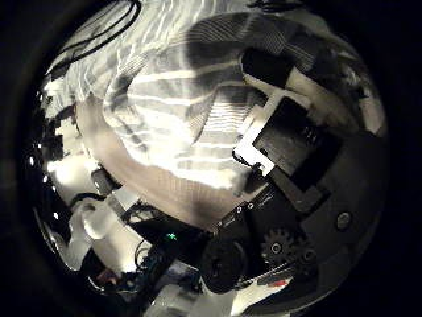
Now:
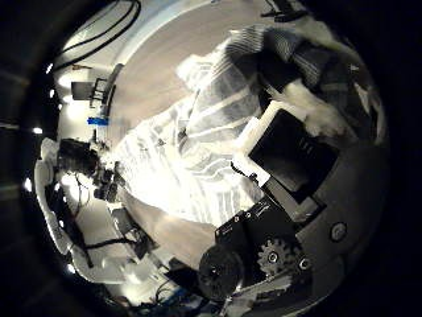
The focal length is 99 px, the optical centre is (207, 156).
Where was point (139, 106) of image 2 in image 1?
out of view
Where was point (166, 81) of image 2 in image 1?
out of view
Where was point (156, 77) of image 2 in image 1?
out of view
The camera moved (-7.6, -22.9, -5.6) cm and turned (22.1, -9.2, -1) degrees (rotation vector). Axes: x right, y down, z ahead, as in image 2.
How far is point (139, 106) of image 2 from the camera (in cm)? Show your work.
Match in image 1: out of view, so can't triangulate
Depth ≈ 29.2 cm
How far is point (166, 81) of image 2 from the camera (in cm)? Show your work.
Match in image 1: out of view, so can't triangulate
Depth ≈ 21.6 cm
